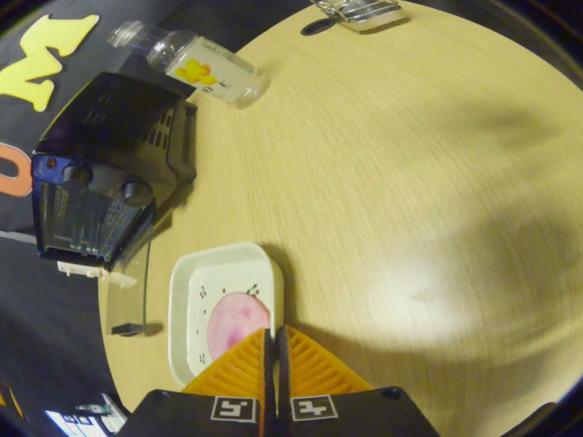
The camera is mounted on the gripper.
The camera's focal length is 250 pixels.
(1) What's the distance to the oven @ (109,176) from the camera position?
Solution: 20.0 cm
(2) Hey, which is nearer the camera, pixel (464,290) or the white square plate @ (185,298)?
Solution: Pixel (464,290)
(3) Which has the larger distance to the camera, pixel (376,338) or pixel (276,72)?
Solution: Pixel (276,72)
(4) Guess how far pixel (98,221) is from the lens.
Solution: 33.5 cm
